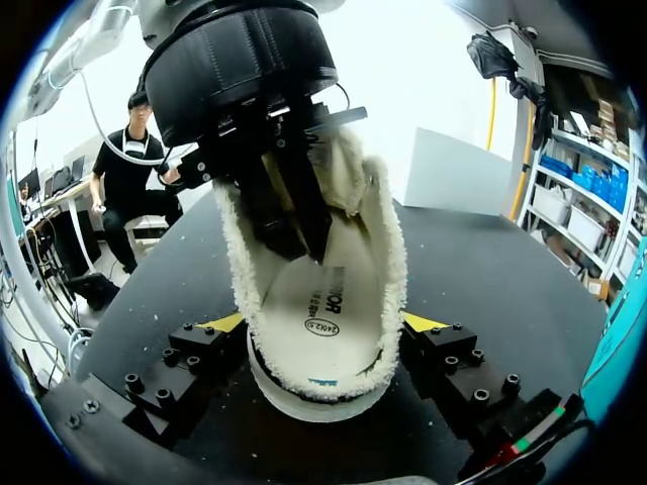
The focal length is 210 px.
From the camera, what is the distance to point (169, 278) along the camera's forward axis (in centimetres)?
15.0

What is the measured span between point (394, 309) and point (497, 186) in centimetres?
46.2

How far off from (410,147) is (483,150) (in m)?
0.167

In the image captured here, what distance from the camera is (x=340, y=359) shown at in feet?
0.268

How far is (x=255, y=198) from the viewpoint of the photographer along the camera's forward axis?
0.410ft

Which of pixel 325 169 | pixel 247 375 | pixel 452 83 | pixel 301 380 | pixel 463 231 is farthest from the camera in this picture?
pixel 452 83

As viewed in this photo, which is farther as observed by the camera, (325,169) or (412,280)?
(412,280)

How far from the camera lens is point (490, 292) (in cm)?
16.2

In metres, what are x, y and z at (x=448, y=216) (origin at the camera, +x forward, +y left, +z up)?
(0.333, -0.219, 0.041)

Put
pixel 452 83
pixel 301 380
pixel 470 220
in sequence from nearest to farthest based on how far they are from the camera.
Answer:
1. pixel 301 380
2. pixel 470 220
3. pixel 452 83

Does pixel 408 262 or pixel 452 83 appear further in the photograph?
pixel 452 83

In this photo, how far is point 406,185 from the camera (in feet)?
1.111

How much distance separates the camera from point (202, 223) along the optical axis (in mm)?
245

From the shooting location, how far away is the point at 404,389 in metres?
0.090

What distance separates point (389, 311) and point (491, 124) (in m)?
1.585

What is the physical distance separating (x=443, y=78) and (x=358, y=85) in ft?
2.179

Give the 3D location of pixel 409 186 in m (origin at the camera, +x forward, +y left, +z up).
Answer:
(0.337, -0.145, 0.092)

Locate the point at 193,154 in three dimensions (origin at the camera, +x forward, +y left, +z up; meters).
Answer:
(0.100, 0.076, 0.050)

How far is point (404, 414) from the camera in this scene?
7.7 centimetres

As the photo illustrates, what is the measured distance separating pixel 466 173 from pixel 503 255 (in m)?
0.177

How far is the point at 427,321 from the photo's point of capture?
89mm

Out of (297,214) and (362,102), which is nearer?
(297,214)

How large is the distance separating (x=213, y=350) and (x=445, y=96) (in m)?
1.795
